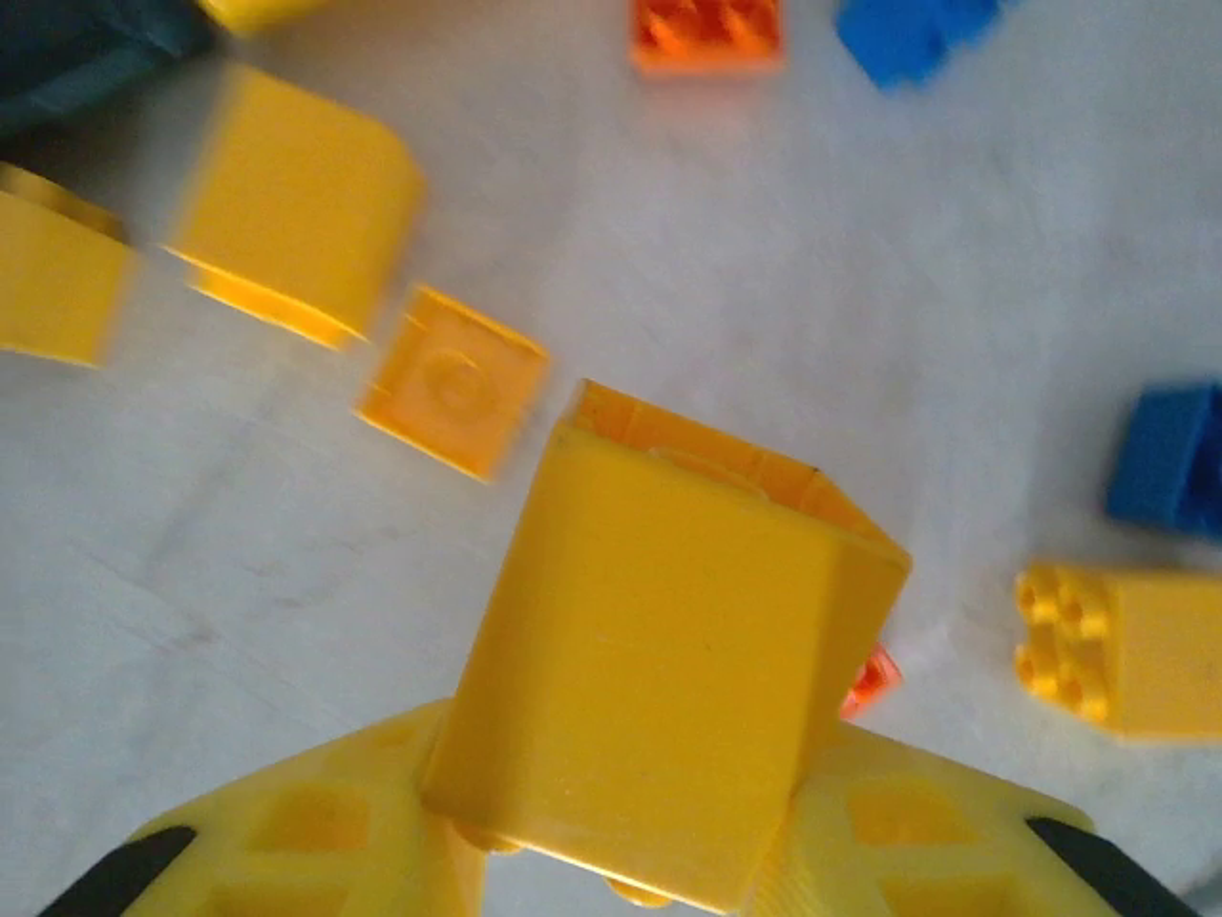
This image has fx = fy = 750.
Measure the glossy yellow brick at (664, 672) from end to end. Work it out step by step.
Real size ≈ 5.0 cm
Endpoints: (589, 868), (751, 446)
Size in pixels = √((751 − 589)² + (868 − 446)²) = 452 px
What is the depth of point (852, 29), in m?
0.169
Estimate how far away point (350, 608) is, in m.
0.172
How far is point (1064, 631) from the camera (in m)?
0.156
